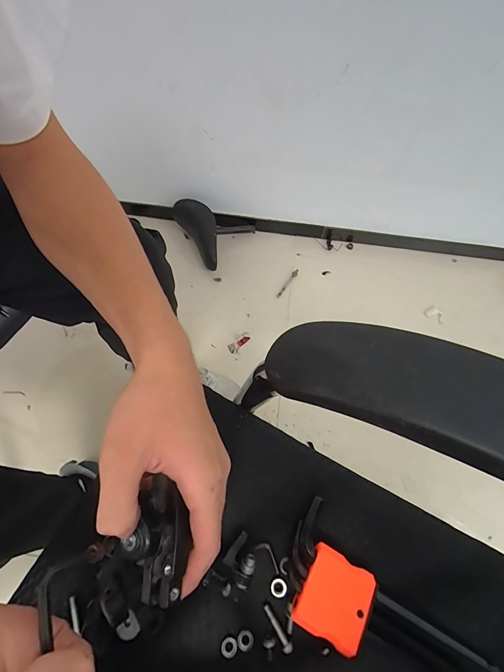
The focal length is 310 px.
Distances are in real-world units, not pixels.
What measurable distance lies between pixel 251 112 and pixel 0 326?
62.6 centimetres

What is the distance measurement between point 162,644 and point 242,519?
0.101 metres

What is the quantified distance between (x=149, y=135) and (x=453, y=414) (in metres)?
0.956

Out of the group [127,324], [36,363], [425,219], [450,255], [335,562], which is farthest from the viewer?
[450,255]

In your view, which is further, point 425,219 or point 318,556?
point 425,219

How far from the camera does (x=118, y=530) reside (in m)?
0.163

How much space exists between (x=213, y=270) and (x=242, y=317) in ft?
0.551

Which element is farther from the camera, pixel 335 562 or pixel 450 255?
pixel 450 255

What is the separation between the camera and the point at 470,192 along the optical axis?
0.742 metres

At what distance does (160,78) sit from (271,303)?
0.579 m

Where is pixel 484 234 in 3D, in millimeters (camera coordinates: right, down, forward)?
(654, -286, 879)

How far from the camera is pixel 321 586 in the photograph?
23.7cm

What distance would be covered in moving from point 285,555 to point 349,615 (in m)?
0.059

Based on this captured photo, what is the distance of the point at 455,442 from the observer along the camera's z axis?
0.375 feet

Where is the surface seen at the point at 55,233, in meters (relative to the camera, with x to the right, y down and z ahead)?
(-0.155, -0.081, 0.246)

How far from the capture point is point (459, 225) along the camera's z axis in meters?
0.869

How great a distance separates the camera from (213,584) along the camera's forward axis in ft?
0.816

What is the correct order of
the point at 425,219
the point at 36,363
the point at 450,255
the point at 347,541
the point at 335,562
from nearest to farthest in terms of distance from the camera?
the point at 335,562
the point at 347,541
the point at 36,363
the point at 425,219
the point at 450,255

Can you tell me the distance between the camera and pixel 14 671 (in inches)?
5.79

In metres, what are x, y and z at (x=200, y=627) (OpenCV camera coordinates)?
(-0.040, 0.227, 0.242)

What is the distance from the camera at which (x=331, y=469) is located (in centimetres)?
30.1

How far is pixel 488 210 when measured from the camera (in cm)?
79.4

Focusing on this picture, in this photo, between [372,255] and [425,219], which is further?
[372,255]
